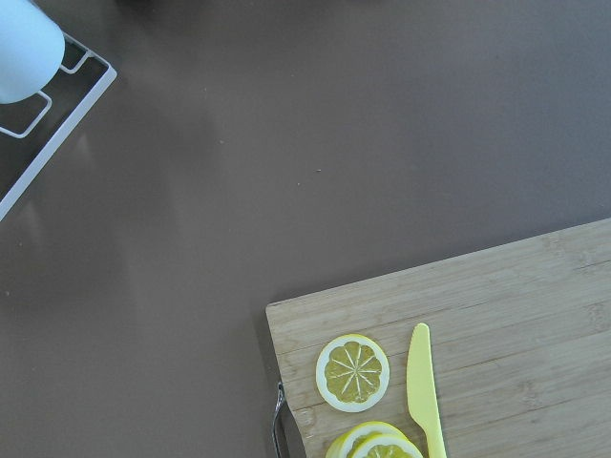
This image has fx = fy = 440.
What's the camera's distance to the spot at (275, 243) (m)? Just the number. 0.388
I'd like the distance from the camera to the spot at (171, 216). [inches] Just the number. 15.4
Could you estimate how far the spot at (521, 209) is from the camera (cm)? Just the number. 39.1
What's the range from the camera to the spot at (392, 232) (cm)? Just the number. 38.8
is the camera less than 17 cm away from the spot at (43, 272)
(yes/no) no
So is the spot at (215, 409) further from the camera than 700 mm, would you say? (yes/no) no
